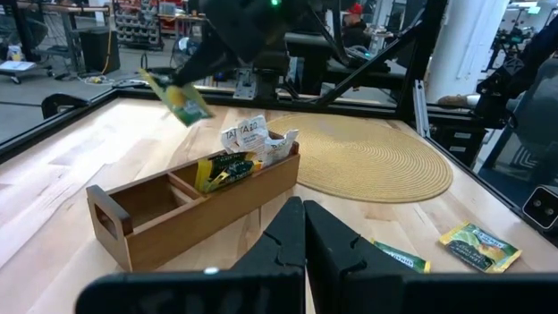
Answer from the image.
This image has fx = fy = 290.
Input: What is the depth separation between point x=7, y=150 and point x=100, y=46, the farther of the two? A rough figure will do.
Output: 277cm
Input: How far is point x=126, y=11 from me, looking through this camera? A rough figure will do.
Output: 336cm
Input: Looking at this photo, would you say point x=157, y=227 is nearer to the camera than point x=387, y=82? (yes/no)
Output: yes
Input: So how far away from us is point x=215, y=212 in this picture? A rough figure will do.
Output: 28cm
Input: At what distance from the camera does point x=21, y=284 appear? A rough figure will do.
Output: 22cm
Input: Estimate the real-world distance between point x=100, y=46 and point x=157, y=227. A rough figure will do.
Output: 365cm
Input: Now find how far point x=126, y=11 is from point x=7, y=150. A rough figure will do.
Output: 372cm
